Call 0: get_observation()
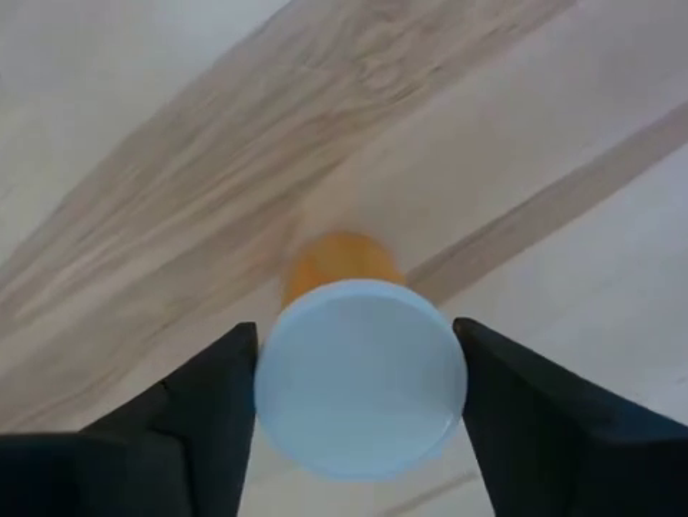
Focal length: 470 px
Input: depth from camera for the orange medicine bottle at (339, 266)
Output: Approx. 5.3 in.
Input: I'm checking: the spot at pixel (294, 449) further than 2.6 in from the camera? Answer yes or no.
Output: Yes.
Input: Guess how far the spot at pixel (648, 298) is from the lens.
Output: Approx. 6.5 in.
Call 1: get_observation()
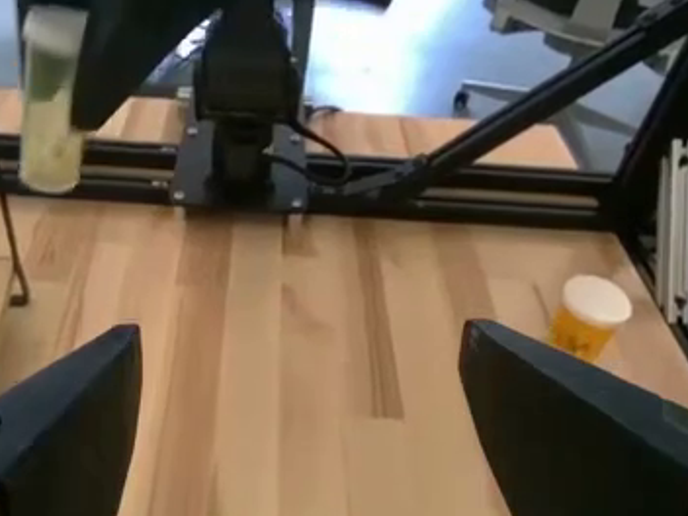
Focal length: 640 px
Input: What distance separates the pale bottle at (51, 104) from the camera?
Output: Approx. 7.9 in.
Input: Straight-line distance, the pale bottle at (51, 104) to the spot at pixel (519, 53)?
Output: Approx. 110.2 in.
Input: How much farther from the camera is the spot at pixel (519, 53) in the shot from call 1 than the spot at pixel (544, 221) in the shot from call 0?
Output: 102.4 in.
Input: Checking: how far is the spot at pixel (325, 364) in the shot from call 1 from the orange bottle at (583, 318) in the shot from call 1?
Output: Approx. 7.2 in.
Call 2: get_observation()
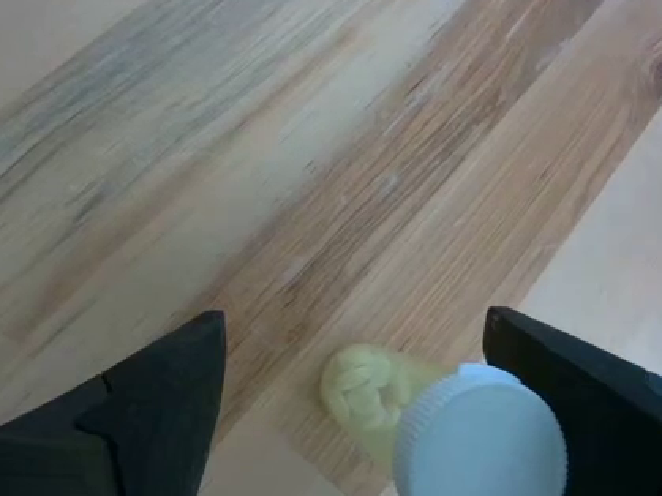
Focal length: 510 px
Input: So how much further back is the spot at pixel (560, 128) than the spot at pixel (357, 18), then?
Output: Approx. 1.1 in.
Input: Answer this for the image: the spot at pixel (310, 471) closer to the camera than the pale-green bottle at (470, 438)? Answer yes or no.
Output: No.
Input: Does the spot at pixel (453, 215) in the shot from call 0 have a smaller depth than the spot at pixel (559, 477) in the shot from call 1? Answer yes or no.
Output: No.
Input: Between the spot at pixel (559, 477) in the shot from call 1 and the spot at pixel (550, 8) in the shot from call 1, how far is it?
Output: Approx. 83.7 in.
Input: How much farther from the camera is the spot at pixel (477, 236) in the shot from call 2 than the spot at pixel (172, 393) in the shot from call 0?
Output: 3.4 in.
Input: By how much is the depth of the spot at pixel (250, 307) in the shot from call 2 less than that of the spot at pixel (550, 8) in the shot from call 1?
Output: 73.0 in.
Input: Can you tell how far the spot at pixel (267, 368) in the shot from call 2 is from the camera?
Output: Approx. 5.0 in.
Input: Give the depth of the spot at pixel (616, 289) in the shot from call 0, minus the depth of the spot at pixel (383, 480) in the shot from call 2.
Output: 1.1 in.
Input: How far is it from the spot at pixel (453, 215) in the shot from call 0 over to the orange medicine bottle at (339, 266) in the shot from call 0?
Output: Approx. 1.8 in.
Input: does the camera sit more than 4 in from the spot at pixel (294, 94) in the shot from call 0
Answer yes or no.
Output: Yes.
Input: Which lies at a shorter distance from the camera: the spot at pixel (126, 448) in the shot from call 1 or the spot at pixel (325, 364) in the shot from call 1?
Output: The spot at pixel (126, 448) in the shot from call 1.
